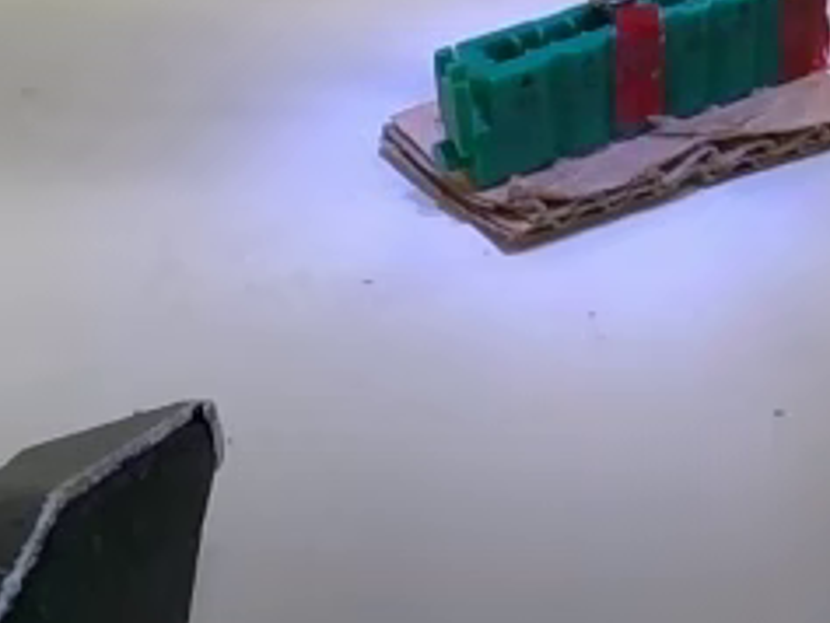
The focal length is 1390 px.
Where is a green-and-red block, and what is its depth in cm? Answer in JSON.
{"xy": [548, 89], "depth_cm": 15.4}
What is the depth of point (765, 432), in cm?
12.8
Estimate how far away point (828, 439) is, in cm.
12.7
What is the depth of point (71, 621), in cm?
7.6
